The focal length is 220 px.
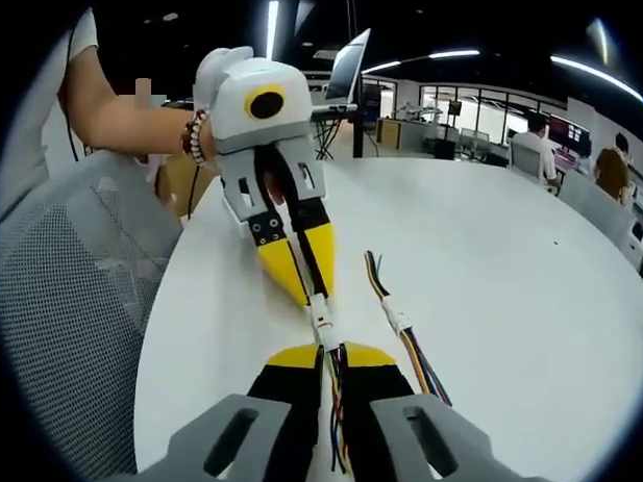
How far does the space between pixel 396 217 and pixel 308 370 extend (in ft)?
0.828

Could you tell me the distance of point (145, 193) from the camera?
0.744ft

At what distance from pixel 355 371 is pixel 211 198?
1.301 feet

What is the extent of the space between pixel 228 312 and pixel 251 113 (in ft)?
0.490

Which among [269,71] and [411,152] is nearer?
[269,71]

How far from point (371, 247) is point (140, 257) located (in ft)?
0.885

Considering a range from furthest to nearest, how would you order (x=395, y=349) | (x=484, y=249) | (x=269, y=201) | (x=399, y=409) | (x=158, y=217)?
1. (x=158, y=217)
2. (x=484, y=249)
3. (x=269, y=201)
4. (x=395, y=349)
5. (x=399, y=409)

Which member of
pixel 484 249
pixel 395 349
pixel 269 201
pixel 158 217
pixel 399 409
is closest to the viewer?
pixel 399 409

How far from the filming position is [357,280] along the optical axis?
0.626ft

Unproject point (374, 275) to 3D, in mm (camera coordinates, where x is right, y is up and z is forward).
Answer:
(48, -31, 194)

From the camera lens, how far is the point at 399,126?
13.797 ft

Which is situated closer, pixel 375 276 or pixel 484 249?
pixel 375 276

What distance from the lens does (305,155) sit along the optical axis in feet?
0.543

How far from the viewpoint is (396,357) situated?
12.6cm

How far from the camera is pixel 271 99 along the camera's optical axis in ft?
0.384

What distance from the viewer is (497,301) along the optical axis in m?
0.153

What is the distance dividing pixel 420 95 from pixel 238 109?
7050mm

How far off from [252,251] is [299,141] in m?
0.126

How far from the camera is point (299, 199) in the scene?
0.509 ft

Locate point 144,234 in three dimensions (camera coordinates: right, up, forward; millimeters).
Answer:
(-221, 10, 209)

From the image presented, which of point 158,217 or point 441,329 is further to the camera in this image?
point 158,217

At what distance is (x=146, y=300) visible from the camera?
173 mm

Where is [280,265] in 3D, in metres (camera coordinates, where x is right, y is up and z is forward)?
(-0.026, -0.016, 0.140)
